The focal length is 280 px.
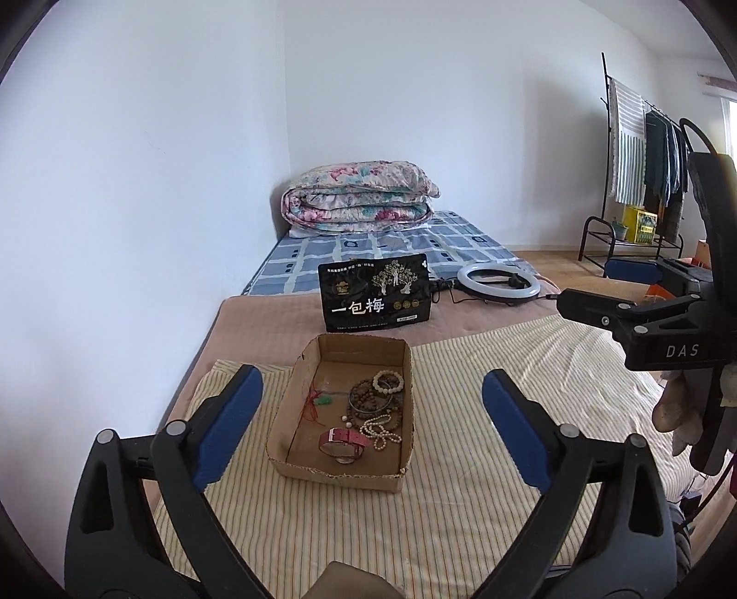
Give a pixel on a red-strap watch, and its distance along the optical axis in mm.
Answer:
[343,443], 310 mm

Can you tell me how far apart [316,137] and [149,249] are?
142.4cm

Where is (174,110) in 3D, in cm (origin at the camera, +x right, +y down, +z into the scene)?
(-41.7, -38.6, 40.8)

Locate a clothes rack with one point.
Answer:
[645,161]

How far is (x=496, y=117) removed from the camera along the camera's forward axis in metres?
1.514

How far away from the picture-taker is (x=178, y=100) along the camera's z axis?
413 mm

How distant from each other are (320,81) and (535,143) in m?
1.528

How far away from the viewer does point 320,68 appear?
132.2cm

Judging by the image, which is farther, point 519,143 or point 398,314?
point 519,143

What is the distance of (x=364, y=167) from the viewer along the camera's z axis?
1.232 metres

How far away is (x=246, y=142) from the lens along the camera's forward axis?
33.61 inches

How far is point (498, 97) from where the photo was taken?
4.745 feet

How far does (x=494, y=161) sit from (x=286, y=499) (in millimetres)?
2030

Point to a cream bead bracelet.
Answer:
[387, 381]

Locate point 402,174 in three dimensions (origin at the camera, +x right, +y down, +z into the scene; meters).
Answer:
(0.152, -0.527, 1.216)

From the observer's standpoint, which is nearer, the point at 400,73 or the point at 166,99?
the point at 166,99

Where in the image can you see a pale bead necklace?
(380, 425)

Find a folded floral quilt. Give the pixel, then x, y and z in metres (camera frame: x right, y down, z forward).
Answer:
(359, 193), at (-0.048, -0.445, 1.257)

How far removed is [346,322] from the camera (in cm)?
60.3

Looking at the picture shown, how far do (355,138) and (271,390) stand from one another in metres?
1.561

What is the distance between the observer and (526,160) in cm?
165.5

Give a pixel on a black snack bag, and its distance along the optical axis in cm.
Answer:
[376, 290], 60.4 cm
